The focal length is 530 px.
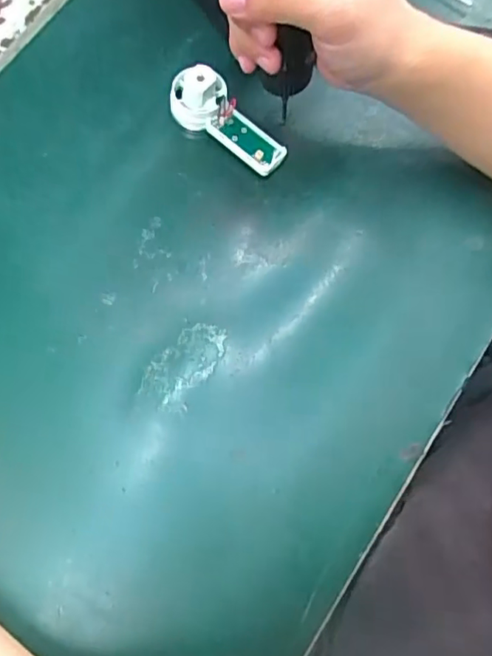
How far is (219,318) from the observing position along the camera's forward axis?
0.351 meters

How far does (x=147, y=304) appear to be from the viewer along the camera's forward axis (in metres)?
0.351

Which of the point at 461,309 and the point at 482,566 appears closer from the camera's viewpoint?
the point at 482,566

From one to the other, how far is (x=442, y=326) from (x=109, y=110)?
0.914 feet

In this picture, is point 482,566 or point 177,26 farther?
point 177,26

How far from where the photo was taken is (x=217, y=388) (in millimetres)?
336

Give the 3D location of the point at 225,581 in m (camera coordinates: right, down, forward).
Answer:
(-0.012, 0.152, 0.302)

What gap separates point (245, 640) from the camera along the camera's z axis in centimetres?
29.0

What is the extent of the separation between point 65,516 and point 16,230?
0.196 meters

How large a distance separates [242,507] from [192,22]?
0.362 m

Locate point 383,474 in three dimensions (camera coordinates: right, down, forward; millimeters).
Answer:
(85, 93, 333)

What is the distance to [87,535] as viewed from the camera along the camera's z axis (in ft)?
0.976

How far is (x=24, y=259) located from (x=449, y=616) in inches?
12.49

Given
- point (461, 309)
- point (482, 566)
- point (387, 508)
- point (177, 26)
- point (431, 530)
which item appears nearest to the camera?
point (482, 566)

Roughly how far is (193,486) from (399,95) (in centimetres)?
26.8

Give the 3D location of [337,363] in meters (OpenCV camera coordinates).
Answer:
(0.059, 0.025, 0.354)

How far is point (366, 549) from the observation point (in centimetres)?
31.4

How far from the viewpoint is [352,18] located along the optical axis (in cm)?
28.8

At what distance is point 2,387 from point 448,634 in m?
0.273

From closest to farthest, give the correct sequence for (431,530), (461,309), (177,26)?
1. (431,530)
2. (461,309)
3. (177,26)

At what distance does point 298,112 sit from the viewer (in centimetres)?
39.5

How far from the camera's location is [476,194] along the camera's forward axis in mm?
410

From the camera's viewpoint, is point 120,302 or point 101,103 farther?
point 101,103
